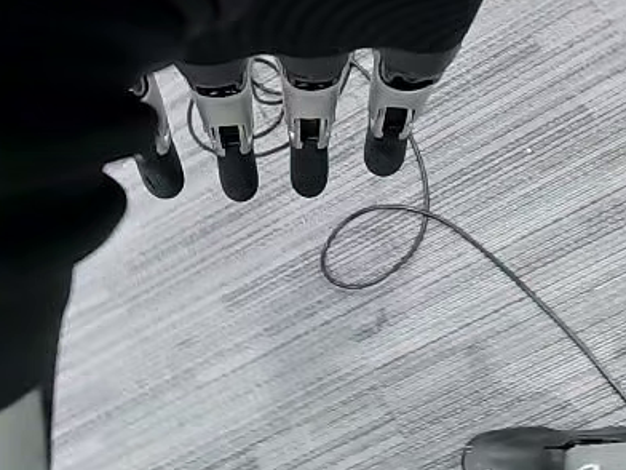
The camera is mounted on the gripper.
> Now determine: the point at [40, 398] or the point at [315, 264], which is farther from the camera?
It's the point at [315, 264].
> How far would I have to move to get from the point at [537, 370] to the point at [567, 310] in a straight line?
They're about 79mm apart.
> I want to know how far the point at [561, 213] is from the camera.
Maybe 597mm.
